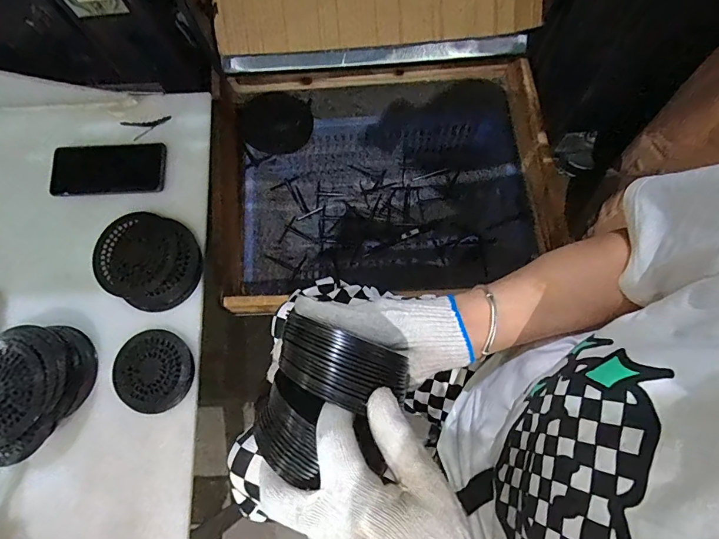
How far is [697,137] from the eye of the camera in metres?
0.625

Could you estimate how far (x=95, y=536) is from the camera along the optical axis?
0.506m

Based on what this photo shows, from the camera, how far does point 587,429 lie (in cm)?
24.9

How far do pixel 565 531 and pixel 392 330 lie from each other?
0.558 feet

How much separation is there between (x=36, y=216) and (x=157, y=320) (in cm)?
25.1

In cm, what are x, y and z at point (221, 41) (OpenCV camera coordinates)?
(-21.3, -35.2, 65.4)

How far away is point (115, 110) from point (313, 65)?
1.027 feet

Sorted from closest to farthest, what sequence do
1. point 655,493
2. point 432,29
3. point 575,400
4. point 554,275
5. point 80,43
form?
1. point 655,493
2. point 575,400
3. point 554,275
4. point 80,43
5. point 432,29

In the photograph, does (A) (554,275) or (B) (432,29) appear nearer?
(A) (554,275)

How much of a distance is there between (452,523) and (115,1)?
657 millimetres

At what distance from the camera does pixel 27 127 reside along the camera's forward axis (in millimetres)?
618

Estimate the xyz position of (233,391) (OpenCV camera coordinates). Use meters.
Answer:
(-0.276, 0.266, 0.929)

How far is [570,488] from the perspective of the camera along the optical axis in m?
0.245

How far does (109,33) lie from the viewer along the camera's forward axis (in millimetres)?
584

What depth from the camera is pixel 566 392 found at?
272mm

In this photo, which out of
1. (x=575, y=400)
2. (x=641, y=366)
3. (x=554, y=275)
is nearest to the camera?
(x=641, y=366)

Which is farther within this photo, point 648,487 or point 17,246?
point 17,246

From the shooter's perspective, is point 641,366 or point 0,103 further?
point 0,103

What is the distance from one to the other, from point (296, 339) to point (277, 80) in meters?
0.615

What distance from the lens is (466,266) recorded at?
727 millimetres

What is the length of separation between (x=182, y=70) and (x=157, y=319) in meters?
0.369

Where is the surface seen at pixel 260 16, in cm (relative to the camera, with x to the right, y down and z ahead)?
(-15.3, -39.0, 65.3)

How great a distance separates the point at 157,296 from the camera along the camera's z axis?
561 mm
